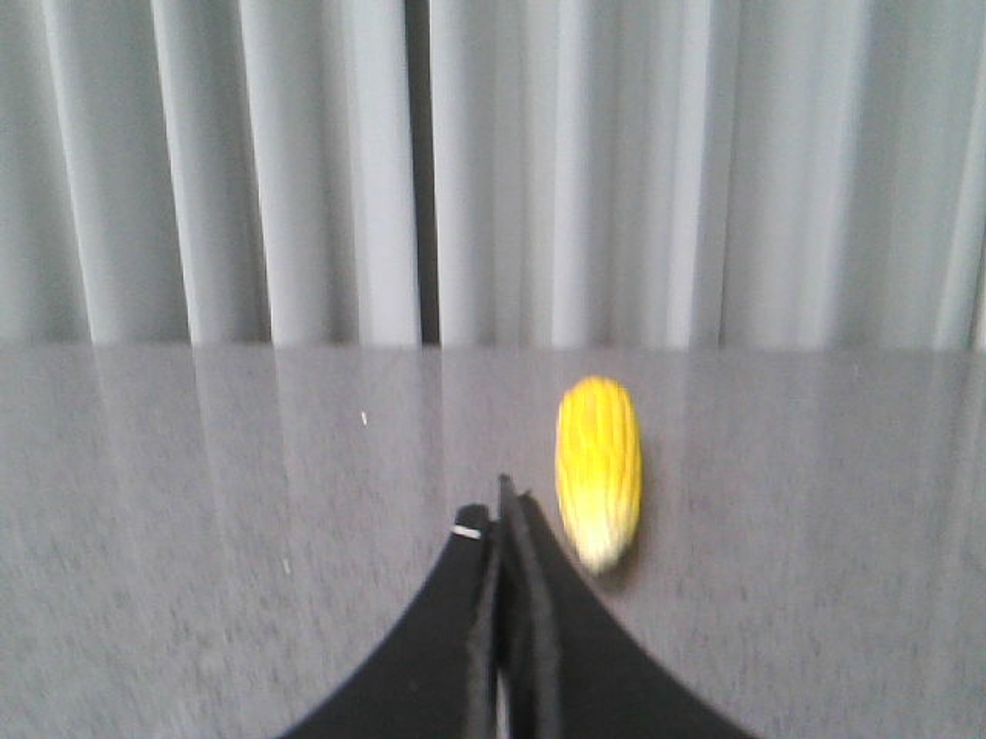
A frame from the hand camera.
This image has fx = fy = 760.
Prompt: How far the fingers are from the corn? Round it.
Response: 0.30m

